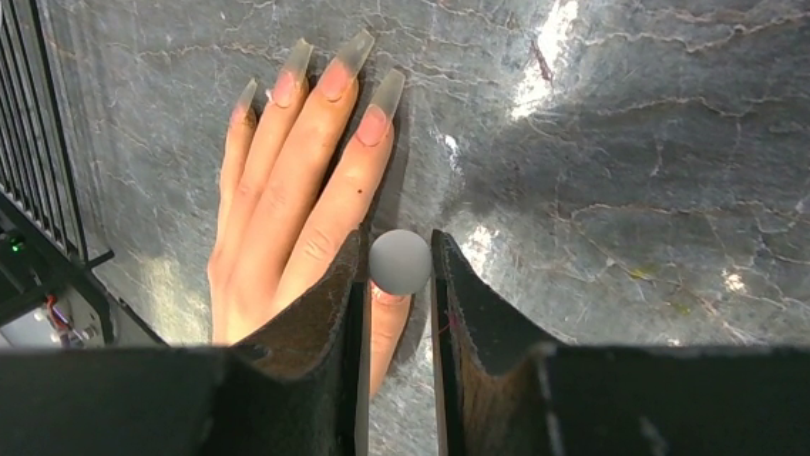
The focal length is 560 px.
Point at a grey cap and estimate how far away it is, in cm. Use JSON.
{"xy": [402, 258], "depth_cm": 13.1}
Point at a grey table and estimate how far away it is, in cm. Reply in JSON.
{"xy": [642, 109], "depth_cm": 12.0}
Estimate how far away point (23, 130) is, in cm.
33.5
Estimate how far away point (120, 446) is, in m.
0.031
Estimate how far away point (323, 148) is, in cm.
17.0
